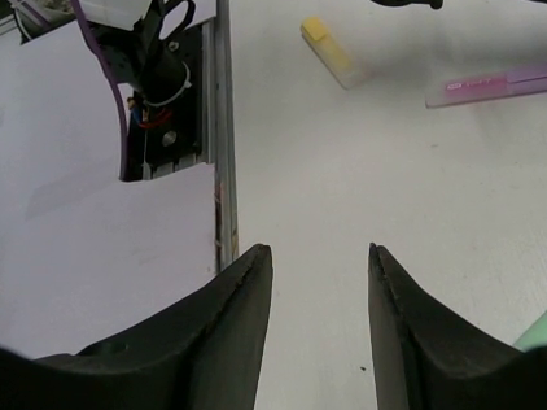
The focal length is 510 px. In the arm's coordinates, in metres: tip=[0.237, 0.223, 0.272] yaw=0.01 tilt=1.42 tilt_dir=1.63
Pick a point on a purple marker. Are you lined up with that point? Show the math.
Purple marker: pixel (543, 77)
Going straight down, the gripper lands at: (451, 398)
Gap right in the picture ≈ 0.109 m
Gap up in the picture ≈ 0.254 m
Picture right, in the arm's axes = (cos(yaw), sin(yaw)) = (cos(0.01), sin(0.01)) = (1.000, 0.010)
Picture up, in the arm's axes = (-sin(yaw), cos(yaw)) = (-0.010, 1.000)
Move = gap right × picture right + gap up × picture up = 0.109 × (1.000, 0.010) + 0.254 × (-0.010, 1.000) = (0.106, 0.255) m
Target = tip + move = (0.237, 0.223) + (0.106, 0.255) = (0.343, 0.478) m
Distance to move = √(0.106² + 0.255²) = 0.276 m
Lined up (within 0.02 m)? 0.276 ≥ 0.02, so no
